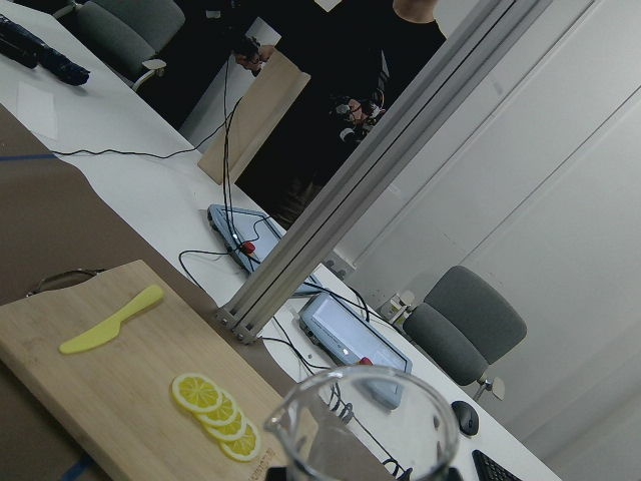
> Could you estimate how far the spot at [227, 141] is from the camera?
A: 0.68 m
B: 0.37 m
C: 0.21 m
D: 1.23 m
D
> What's the difference between how far the spot at [379, 293] is and how far the spot at [605, 180] is from the camera?
A: 0.43 m
B: 0.28 m
A
> Looking at this photo, what's the depth of the spot at [499, 248]?
A: 5.32 m
B: 2.43 m
B
> Does the spot at [353, 44] lie farther from the camera than the spot at [523, 374]?
A: Yes
B: No
B
> Give me the depth of the spot at [66, 86].
A: 1.17 m
B: 1.74 m
A
> Compute the norm of the vector from the spot at [605, 180] to the spot at [499, 248].
A: 0.58 m
B: 0.27 m
A
